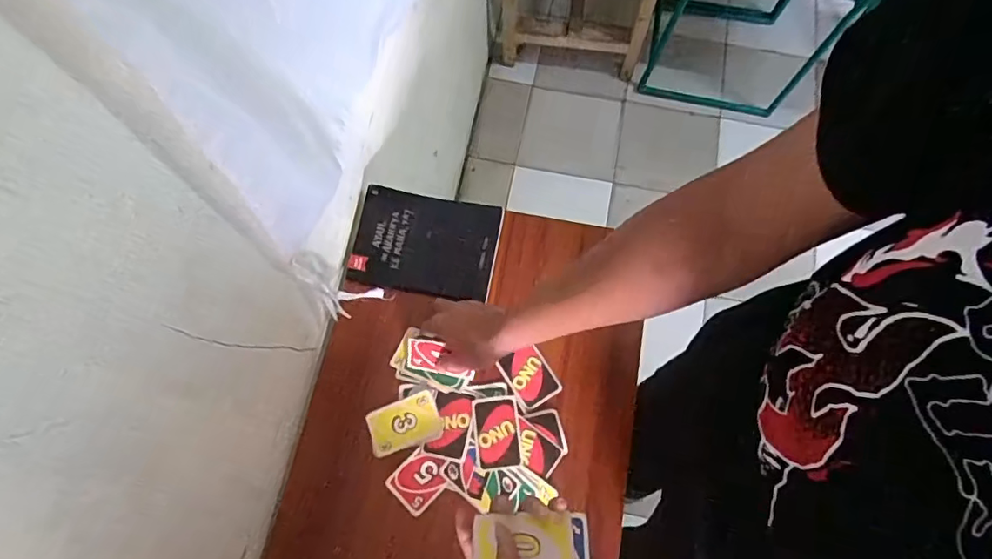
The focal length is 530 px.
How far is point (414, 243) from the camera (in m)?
0.72
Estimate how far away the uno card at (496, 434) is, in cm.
65.3
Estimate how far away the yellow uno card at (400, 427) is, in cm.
65.7
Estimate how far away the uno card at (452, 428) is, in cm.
65.8
